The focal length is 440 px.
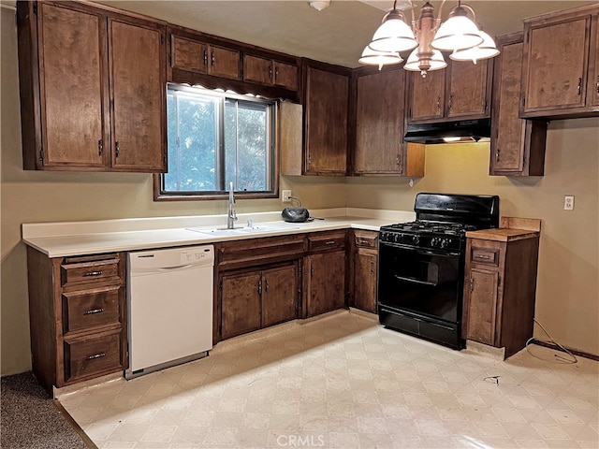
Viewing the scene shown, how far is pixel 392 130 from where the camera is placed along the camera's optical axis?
428 centimetres

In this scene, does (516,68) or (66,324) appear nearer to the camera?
(66,324)

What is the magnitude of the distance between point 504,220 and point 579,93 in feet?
3.81

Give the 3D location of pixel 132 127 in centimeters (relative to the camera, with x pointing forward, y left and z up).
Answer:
(306, 116, 67)

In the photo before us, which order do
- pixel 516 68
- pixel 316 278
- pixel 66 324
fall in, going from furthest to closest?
pixel 316 278
pixel 516 68
pixel 66 324

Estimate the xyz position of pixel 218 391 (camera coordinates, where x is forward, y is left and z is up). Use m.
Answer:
(2.75, 0.50, -1.04)

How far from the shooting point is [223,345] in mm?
3436

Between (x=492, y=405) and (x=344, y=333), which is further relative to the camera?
(x=344, y=333)

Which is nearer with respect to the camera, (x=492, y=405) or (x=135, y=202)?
(x=492, y=405)

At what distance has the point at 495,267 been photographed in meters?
3.26

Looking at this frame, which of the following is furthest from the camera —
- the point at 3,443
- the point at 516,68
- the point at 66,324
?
the point at 516,68

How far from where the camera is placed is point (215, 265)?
10.7 feet

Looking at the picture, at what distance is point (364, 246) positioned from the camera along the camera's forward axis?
4191 mm

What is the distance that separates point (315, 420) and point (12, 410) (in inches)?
68.5

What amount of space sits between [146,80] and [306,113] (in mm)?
1589

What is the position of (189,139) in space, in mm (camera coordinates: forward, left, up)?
(3723, 925, 712)

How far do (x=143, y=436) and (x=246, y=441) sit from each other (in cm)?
53

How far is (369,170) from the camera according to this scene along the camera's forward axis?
14.8 feet

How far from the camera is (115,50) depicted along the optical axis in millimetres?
2936

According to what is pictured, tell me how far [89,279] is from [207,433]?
1.15 metres

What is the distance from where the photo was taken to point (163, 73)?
3182 mm

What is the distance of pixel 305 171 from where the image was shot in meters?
4.27

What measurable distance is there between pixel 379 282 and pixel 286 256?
894 millimetres
